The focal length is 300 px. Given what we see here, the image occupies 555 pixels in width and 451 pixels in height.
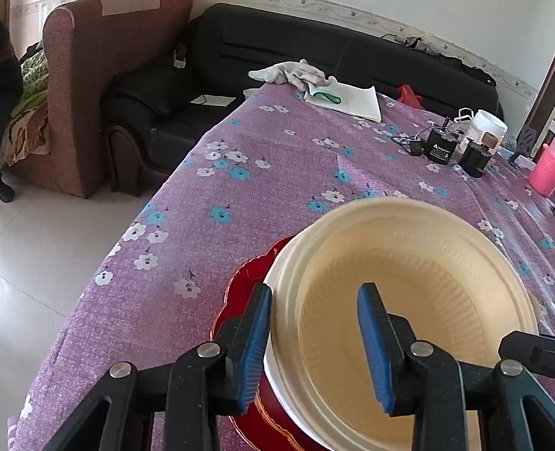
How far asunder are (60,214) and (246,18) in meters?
1.389

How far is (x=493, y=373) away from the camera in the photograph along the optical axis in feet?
0.194

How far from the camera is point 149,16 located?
110.8 cm

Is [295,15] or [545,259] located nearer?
[545,259]

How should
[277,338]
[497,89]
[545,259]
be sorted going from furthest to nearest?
[497,89]
[545,259]
[277,338]

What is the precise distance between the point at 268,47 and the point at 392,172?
1.307 m

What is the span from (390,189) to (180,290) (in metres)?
0.287

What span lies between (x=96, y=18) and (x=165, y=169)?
73.3cm

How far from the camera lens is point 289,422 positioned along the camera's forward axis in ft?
0.486

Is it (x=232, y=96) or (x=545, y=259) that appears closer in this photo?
(x=545, y=259)

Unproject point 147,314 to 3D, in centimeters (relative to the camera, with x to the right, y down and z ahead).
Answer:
(-9.9, 6.7, 20.6)

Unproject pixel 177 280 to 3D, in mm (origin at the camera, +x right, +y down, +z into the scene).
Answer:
(-82, 45, 235)

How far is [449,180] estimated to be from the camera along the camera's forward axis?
1.528 ft

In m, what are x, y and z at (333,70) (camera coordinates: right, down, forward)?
(0.275, -0.801, 1.401)

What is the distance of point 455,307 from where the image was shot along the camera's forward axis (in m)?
0.156

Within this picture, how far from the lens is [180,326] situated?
0.208 meters

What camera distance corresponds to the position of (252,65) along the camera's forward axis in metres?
1.428

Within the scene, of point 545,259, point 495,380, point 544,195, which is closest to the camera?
point 495,380

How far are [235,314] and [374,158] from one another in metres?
0.376

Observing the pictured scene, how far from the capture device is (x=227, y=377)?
0.075 meters

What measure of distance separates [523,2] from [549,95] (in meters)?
0.649

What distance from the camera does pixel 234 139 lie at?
0.401 meters

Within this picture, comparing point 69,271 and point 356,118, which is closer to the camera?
point 356,118
